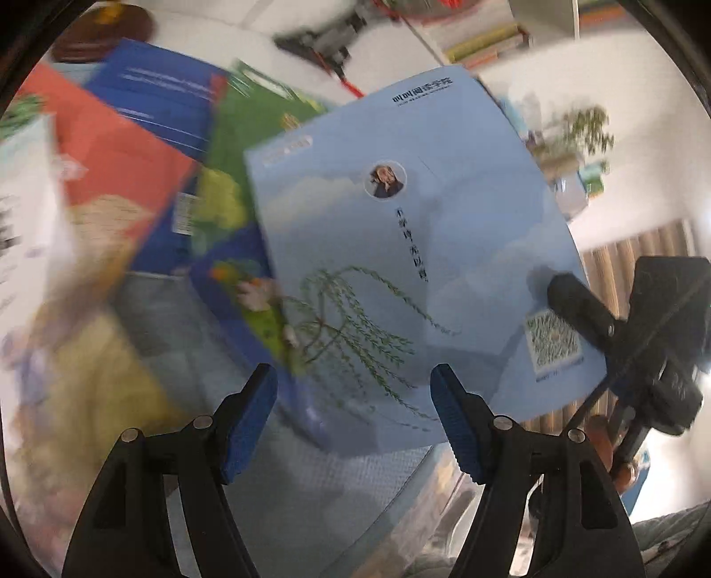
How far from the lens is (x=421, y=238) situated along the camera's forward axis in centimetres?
12.3

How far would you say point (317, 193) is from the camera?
0.14 meters

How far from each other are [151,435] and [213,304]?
0.08 meters

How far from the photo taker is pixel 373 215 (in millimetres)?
132

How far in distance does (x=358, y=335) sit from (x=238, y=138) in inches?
6.47

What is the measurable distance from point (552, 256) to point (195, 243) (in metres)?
0.18

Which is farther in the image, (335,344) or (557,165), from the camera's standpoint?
(557,165)

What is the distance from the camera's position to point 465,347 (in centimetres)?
11.9

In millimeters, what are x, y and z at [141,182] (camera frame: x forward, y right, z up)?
(110, -119, 65)

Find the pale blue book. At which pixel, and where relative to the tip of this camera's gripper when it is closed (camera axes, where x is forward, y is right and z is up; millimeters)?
(413, 266), offset (-4, 29, 49)

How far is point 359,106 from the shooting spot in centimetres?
12.8

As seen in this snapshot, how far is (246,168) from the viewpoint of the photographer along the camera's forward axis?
0.17 metres

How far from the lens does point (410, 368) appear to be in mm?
133

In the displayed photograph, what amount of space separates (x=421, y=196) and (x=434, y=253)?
0.03 meters

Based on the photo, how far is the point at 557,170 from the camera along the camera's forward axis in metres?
0.56

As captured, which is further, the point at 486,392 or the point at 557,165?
the point at 557,165

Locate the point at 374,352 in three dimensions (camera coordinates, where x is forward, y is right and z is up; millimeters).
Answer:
(140, 12, -28)

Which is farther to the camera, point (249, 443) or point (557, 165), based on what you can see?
point (557, 165)
